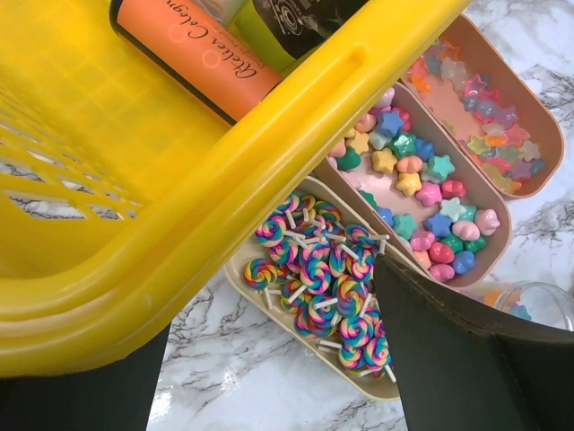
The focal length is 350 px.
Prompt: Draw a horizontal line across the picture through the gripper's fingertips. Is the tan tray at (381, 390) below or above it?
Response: Below

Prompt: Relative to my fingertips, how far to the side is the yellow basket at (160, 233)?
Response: Left 1.2 cm

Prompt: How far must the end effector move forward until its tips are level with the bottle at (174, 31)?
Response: 17.2 cm

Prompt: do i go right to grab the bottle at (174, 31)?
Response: No

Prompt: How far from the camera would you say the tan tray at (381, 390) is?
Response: 26.6 cm

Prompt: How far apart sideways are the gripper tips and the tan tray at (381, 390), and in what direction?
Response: Right 7.7 cm

